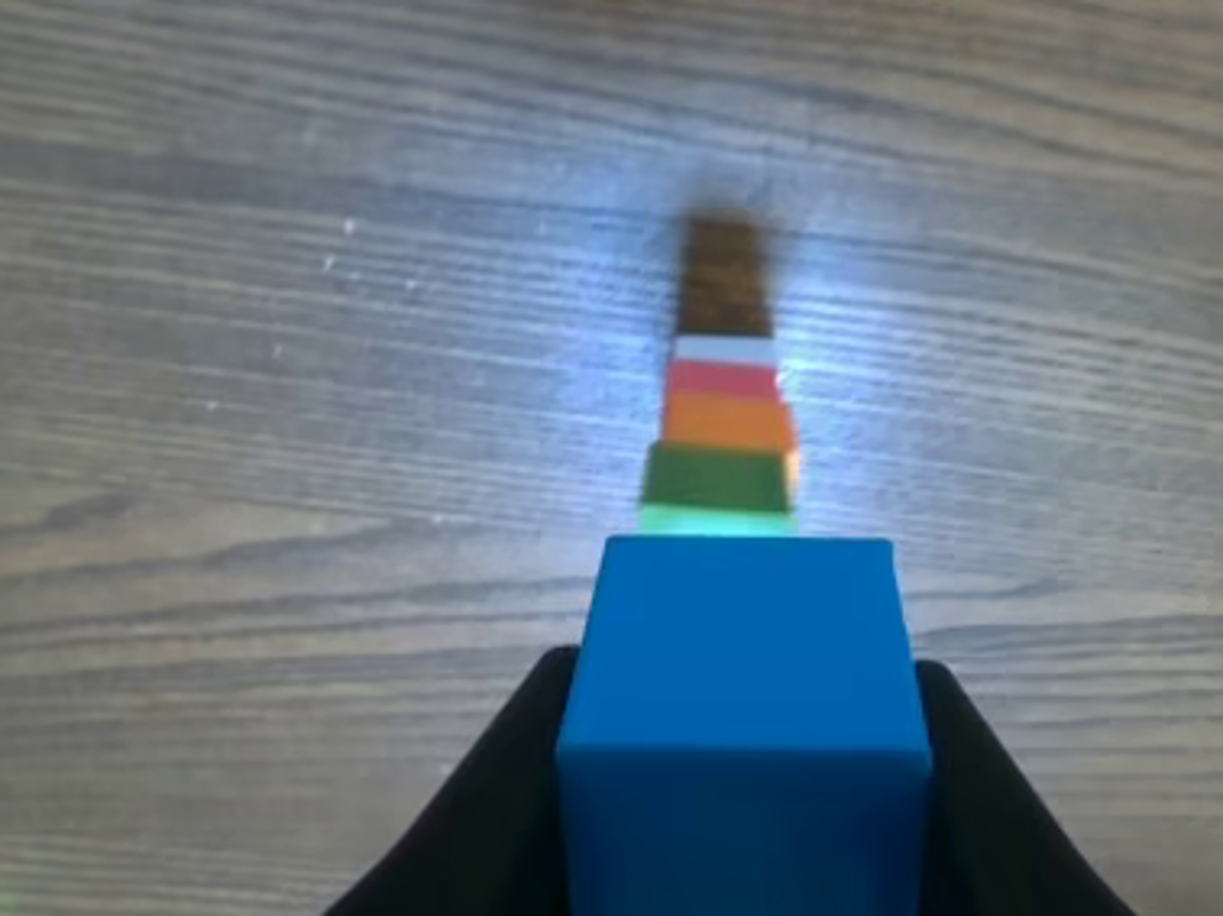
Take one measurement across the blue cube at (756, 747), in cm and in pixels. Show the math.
Real size ≈ 2.5 cm
Edges: (558, 747), (926, 747)
Size in the image = 926 − 558 = 368 px
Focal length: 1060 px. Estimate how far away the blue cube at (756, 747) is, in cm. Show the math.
Depth = focal length × real size / size in the image = 1060 × 2.5 / 368 = 7.2 cm
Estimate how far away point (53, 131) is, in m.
0.246
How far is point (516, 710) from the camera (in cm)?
7.8
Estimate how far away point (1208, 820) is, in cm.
32.5
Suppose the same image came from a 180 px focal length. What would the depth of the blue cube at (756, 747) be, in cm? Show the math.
Depth = focal length × real size / size in the image = 180 × 2.5 / 368 = 1.2 cm
